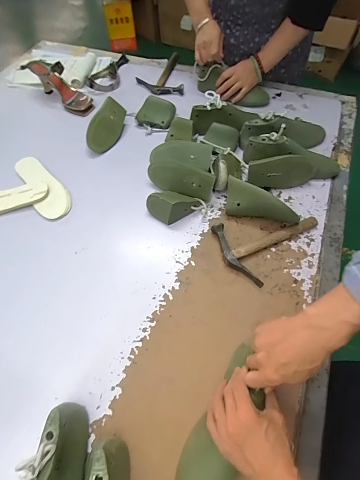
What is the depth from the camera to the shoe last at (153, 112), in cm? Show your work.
Opposite edges: (139, 108), (172, 119)
Actual size parallel to the image plane ≈ 10.0 cm
Size in pixels = √((172 - 139)² + (119 - 108)²) = 35 px
Focal length ≈ 280 px
Distance = focal length × actual size / size in pixels = 280 × 10.0 / 35 = 80.0 cm
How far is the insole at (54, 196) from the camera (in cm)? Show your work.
Opposite edges: (29, 157), (60, 218)
Actual size parallel to the image plane ≈ 16.9 cm
Size in pixels = √((60 - 29)² + (218 - 157)²) = 68 px
Distance = focal length × actual size / size in pixels = 280 × 16.9 / 68 = 69.6 cm
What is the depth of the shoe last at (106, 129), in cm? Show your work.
Opposite edges: (122, 106), (90, 150)
Actual size parallel to the image plane ≈ 15.1 cm
Size in pixels = √((122 - 90)² + (150 - 106)²) = 54 px
Distance = focal length × actual size / size in pixels = 280 × 15.1 / 54 = 78.3 cm
